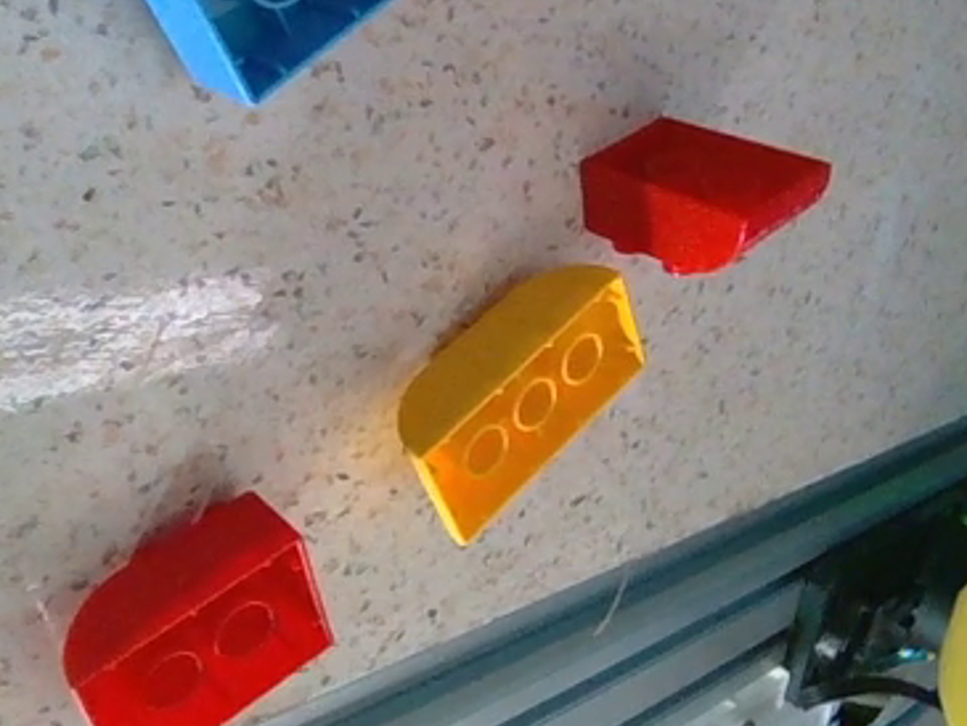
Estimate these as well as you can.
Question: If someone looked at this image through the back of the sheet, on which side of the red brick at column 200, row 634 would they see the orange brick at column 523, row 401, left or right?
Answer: left

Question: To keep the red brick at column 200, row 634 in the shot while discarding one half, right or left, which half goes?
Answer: right

